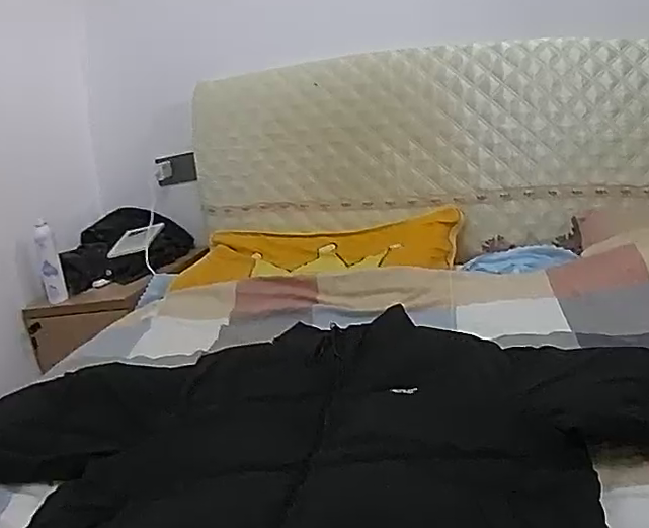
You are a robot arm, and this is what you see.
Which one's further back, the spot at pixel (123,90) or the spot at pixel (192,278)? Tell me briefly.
Farther: the spot at pixel (123,90)
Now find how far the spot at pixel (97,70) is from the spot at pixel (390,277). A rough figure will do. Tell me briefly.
Around 130 cm.
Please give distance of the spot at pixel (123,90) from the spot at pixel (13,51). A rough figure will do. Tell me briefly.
That's roughly 39 cm.
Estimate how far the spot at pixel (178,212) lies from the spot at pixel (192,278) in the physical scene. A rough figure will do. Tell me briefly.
55 cm
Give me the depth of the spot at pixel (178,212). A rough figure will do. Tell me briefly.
Roughly 191 cm.
